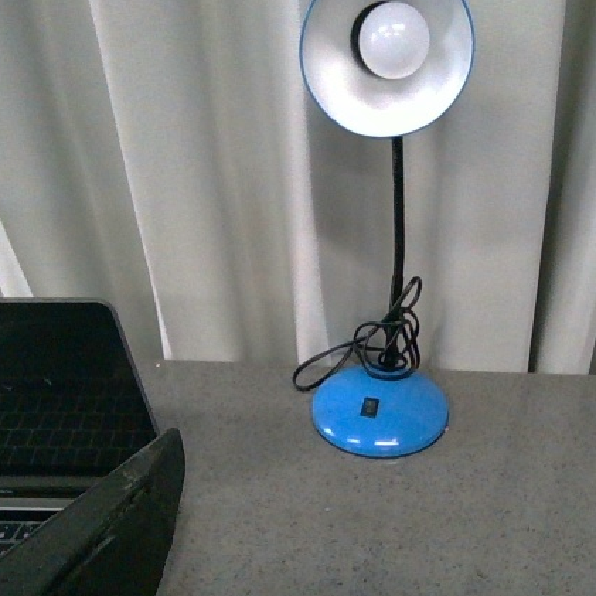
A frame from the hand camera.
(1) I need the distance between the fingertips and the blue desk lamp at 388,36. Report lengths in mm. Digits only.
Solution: 347
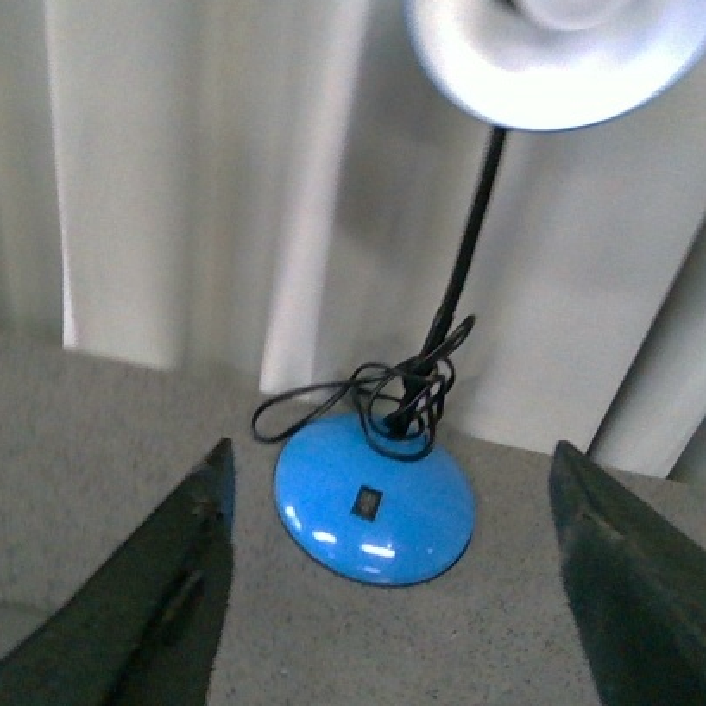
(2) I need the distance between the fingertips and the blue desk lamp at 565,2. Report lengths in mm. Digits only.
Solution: 222
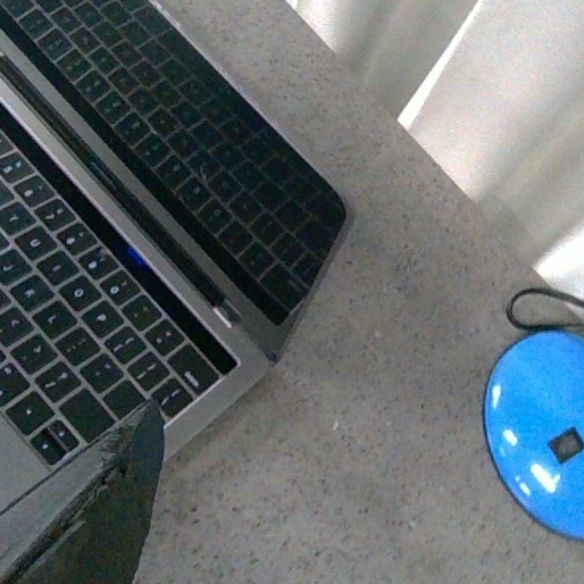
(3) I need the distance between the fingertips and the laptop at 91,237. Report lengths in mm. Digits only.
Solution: 305
